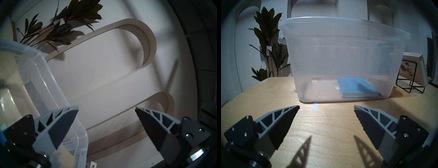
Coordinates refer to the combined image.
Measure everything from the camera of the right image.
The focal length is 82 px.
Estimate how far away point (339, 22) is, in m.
0.168
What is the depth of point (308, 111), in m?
0.225
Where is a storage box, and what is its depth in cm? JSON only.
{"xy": [338, 47], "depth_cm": 19.9}
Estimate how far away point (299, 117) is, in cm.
20.5
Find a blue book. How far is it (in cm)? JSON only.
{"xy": [357, 87], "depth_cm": 25.1}
